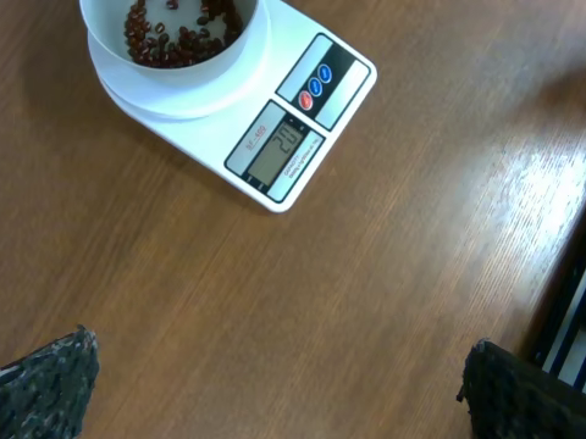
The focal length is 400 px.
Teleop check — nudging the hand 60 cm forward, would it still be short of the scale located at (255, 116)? No
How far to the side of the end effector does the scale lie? Left 2.6 cm
